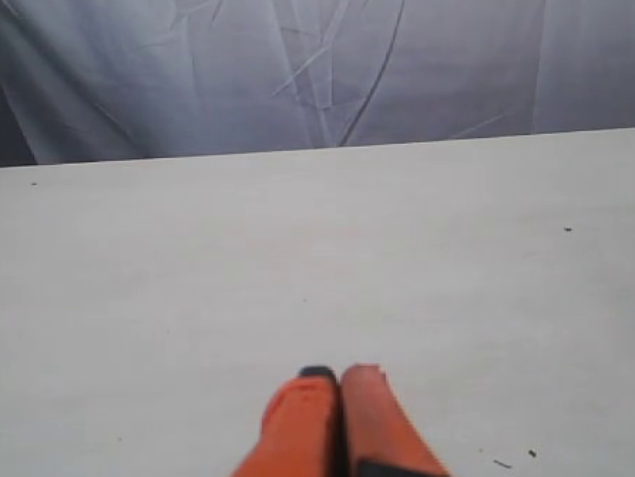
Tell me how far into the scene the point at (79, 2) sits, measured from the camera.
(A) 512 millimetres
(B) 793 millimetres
(B) 793 millimetres
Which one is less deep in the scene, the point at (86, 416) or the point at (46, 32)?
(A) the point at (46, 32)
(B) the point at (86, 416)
(B) the point at (86, 416)
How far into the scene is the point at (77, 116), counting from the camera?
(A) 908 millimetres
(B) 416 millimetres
(A) 908 millimetres
